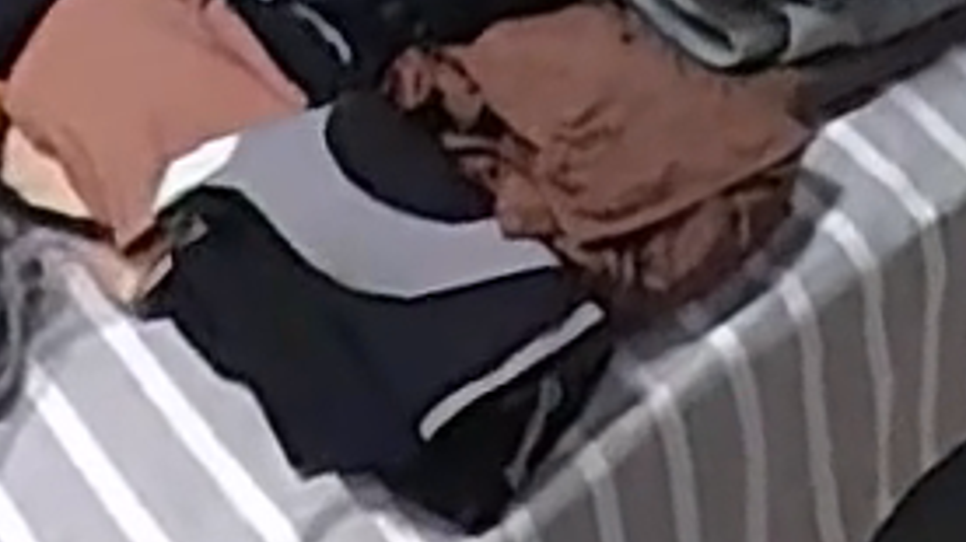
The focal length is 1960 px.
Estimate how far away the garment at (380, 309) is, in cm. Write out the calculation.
Endpoints: (195, 151), (535, 476)
True size ≈ 22.1 cm
Apparent size = √((535 - 195)² + (476 - 151)²) = 470 px
Depth = focal length × true size / apparent size = 1960 × 22.1 / 470 = 92.2 cm
